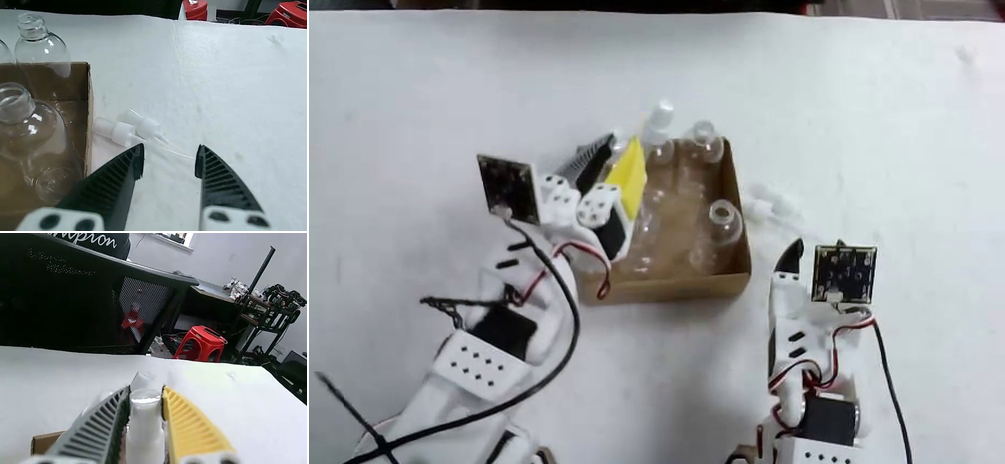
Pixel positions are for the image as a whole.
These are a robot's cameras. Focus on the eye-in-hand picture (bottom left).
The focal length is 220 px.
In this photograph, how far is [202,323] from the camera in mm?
2190

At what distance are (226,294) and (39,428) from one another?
206.3cm

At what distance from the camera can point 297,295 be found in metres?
1.879

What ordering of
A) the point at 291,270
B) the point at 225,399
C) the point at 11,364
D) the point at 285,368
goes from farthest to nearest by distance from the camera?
the point at 291,270 > the point at 285,368 > the point at 225,399 > the point at 11,364

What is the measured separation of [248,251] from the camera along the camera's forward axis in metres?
2.309

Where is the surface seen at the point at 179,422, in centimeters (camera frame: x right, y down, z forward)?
(1.1, 3.2, 9.4)

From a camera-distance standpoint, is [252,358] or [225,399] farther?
[252,358]

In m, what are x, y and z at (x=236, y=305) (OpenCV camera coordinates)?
(0.771, -0.406, 2.026)

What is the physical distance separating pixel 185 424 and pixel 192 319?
83.59 inches

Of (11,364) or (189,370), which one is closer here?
(11,364)

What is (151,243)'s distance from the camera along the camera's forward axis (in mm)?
2068

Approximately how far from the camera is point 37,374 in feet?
1.106

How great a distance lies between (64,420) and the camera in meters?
0.287

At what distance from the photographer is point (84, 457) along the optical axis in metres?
0.075

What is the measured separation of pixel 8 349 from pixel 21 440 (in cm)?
18.3

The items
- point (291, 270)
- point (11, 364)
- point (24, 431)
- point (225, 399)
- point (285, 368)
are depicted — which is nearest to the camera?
point (24, 431)

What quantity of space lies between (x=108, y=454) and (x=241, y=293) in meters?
2.158

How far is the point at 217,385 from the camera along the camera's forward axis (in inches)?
19.90

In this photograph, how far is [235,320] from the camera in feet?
6.909

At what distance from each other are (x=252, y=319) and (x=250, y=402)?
62.69 inches

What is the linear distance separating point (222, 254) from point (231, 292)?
0.483 meters

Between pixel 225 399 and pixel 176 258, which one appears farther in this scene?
pixel 176 258

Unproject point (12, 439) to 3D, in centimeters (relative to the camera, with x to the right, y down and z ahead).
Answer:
(-16.1, 10.2, 24.5)
